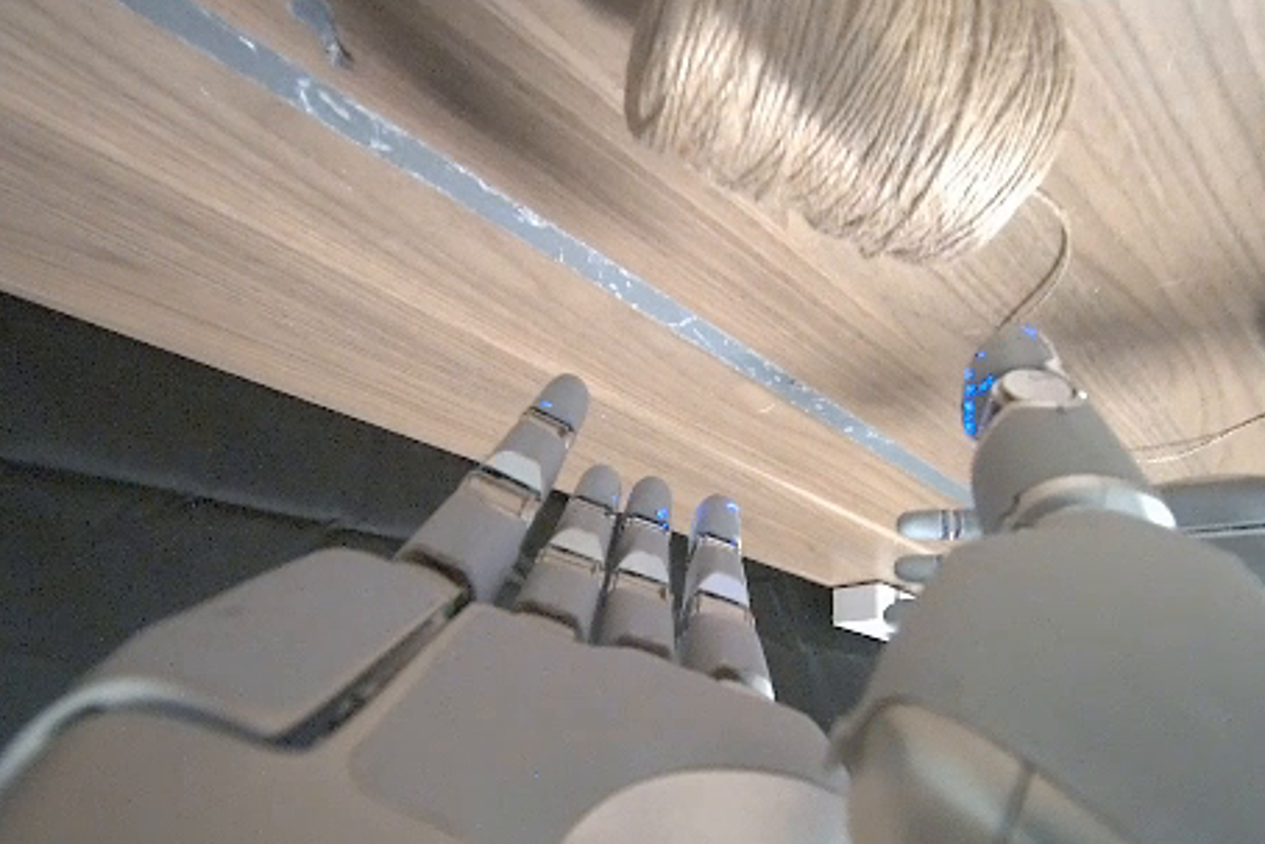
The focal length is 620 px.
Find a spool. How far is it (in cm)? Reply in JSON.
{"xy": [862, 98], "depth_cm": 14.3}
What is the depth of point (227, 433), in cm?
40.4
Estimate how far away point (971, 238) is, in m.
0.170
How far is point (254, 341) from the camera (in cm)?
37.6
